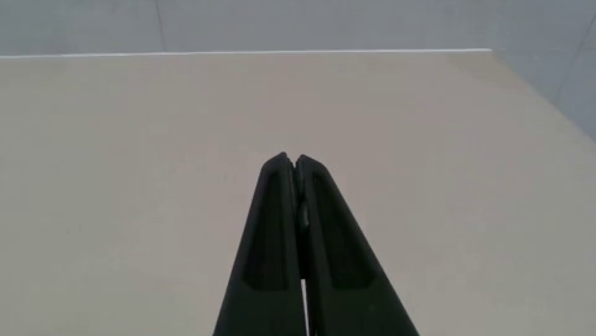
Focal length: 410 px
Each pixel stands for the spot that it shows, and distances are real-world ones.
The distance of point (x=590, y=153) from point (x=218, y=174) is about 45.2cm.
From where the picture was taken, point (x=218, y=174) is about 45.2cm away.
Between point (x=150, y=112) and point (x=587, y=34), the more distant from the lens is point (x=587, y=34).
